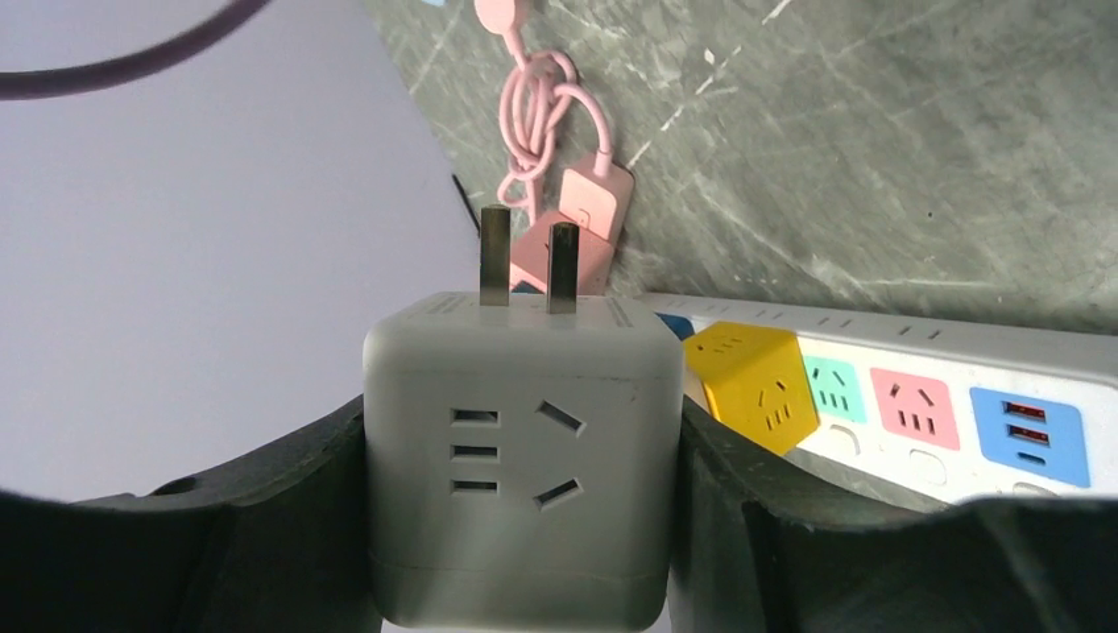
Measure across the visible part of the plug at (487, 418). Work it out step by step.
Actual span ~ 5.6 cm
Opposite edges: (363, 417), (680, 420)
Span in pixels = sqrt((680 - 363)**2 + (420 - 417)**2) = 317 px
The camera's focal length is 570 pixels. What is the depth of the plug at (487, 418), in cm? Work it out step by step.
Depth = focal length * actual span / span in pixels = 570 * 5.6 / 317 = 10.1 cm
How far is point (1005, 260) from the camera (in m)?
0.213
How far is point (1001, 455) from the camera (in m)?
0.216
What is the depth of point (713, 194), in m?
0.332
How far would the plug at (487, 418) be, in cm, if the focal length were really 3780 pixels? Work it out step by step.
Depth = focal length * actual span / span in pixels = 3780 * 5.6 / 317 = 66.8 cm
